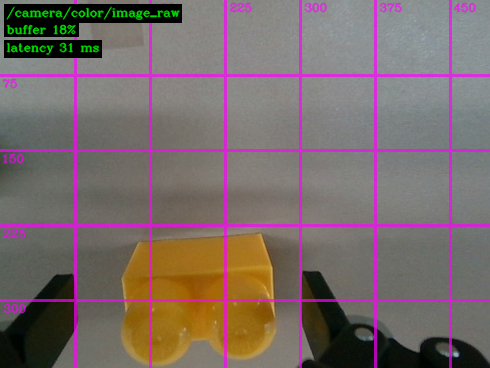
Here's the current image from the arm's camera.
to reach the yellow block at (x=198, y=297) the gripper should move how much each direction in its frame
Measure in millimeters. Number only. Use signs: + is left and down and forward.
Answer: -4, +4, -8
